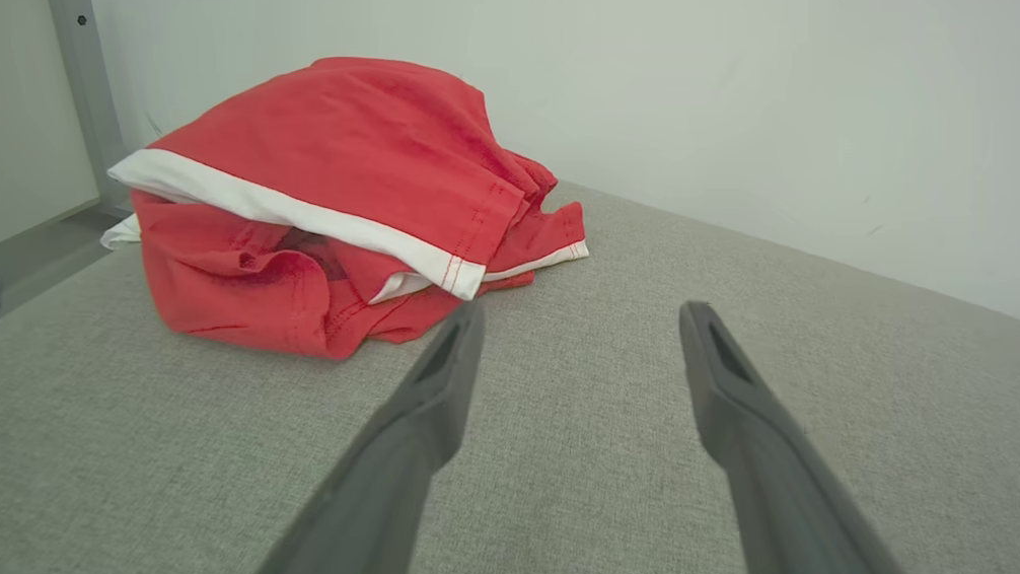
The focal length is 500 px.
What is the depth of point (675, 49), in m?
0.568
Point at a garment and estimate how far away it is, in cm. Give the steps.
Location: (336, 200)
Edges: (153, 293), (494, 140)
Size in pixels = √((494 − 153)² + (293 − 140)²) = 374 px
Physical size ≈ 19.3 cm
Distance = focal length × physical size / size in pixels = 500 × 19.3 / 374 = 25.8 cm
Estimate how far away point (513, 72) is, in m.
0.604
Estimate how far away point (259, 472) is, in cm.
19.1
